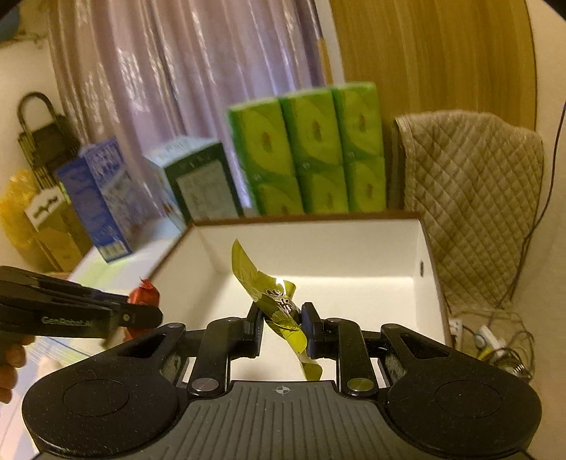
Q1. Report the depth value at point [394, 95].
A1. 43.6cm.

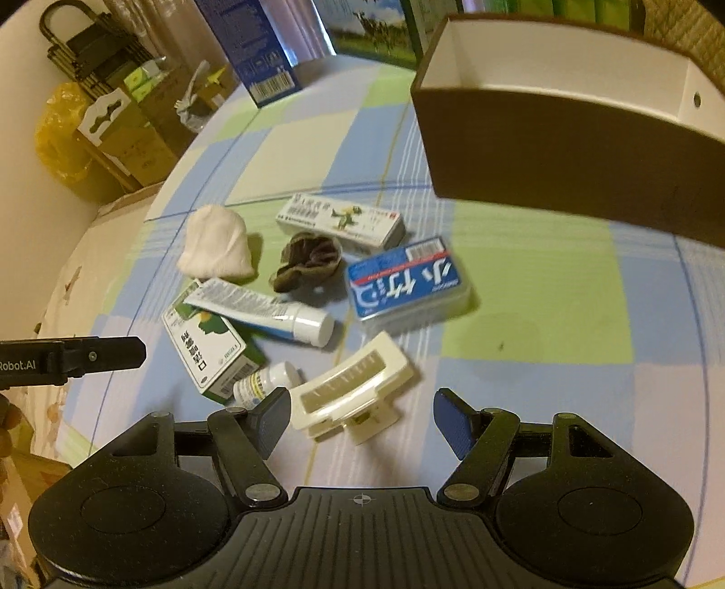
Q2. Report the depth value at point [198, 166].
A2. 49.1cm.

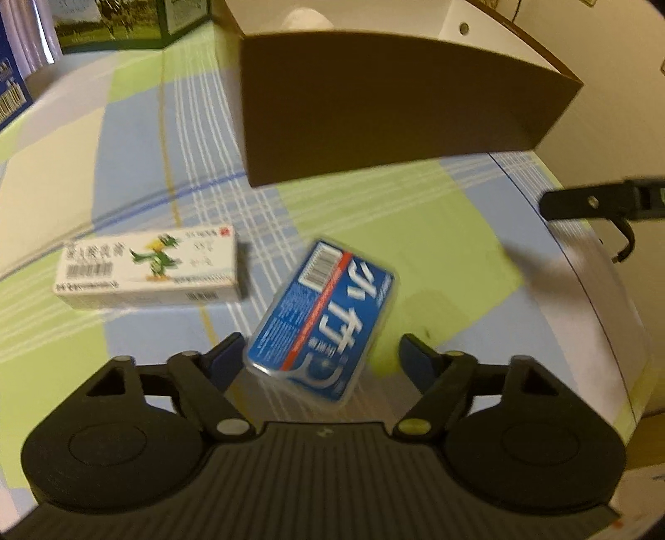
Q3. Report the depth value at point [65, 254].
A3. 15.2cm.

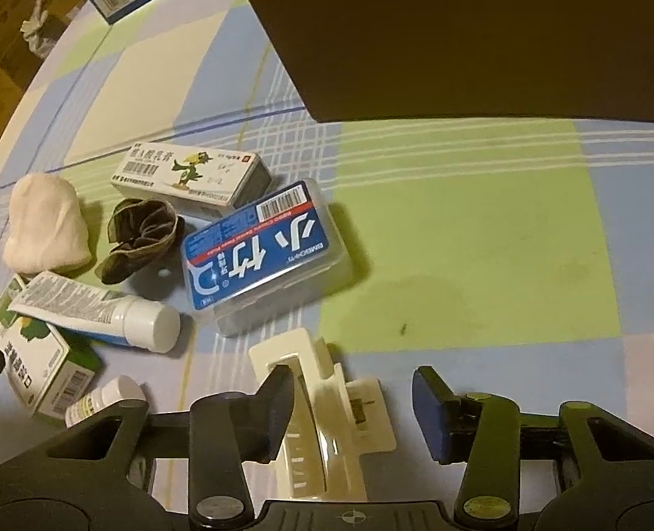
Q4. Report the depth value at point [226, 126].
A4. 32.6cm.

